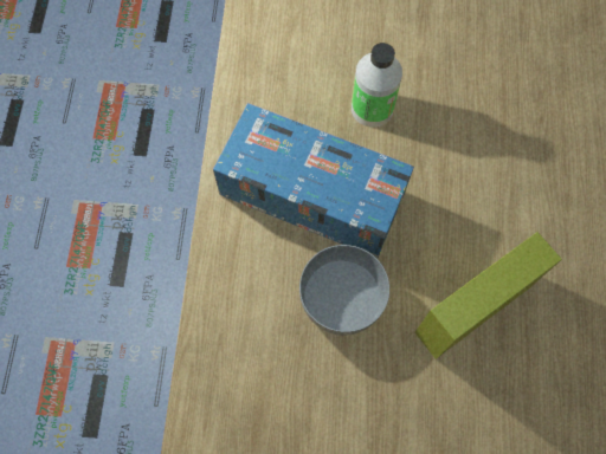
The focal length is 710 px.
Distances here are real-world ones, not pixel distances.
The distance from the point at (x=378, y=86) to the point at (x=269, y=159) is 17 centimetres.
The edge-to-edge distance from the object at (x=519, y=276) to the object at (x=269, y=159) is 10 centimetres.
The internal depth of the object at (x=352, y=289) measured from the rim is 4 centimetres.
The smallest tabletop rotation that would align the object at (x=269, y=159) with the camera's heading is 68°.
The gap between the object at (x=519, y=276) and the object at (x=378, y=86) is 26 centimetres.
